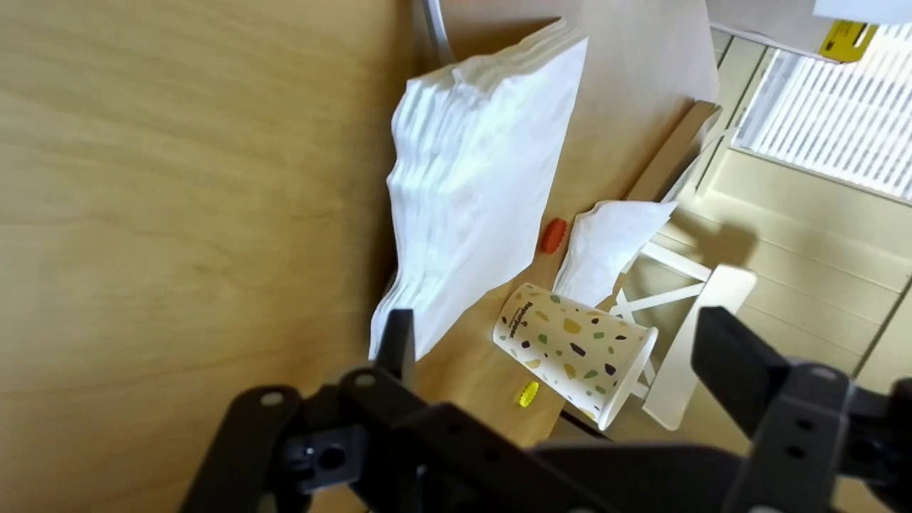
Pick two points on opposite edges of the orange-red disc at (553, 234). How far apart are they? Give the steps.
True span ≈ 3.2 cm
Edges: (544, 253), (561, 219)
Span in the image = √((561 - 544)² + (253 - 219)²) = 38 px
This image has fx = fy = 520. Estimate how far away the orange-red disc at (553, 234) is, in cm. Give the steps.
Depth = focal length · true span / span in the image = 520 · 3.2 / 38 = 43.8 cm
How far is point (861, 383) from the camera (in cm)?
125.4
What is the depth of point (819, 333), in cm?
131.6
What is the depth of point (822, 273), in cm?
131.1
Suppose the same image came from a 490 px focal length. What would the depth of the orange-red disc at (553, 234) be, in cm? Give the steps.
Depth = focal length · true span / span in the image = 490 · 3.2 / 38 = 41.3 cm
